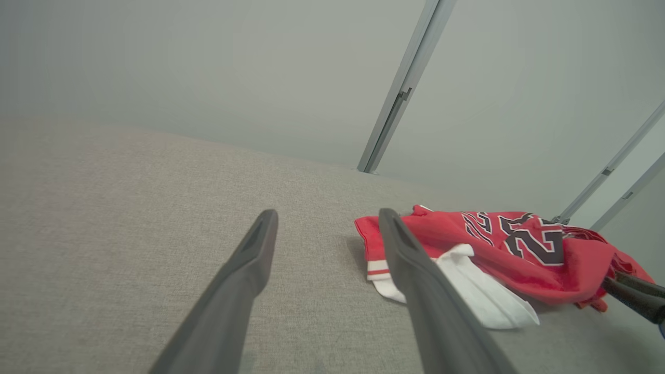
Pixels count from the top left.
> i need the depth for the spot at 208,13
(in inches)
It's about 20.2in away.
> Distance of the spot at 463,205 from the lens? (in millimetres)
It's roughly 467mm from the lens.
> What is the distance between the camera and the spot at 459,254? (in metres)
It's about 0.239m away.
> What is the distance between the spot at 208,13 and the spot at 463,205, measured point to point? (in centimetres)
That's roughly 64.2cm.
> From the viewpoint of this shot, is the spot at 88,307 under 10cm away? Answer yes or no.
no
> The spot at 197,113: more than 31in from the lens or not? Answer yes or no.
no
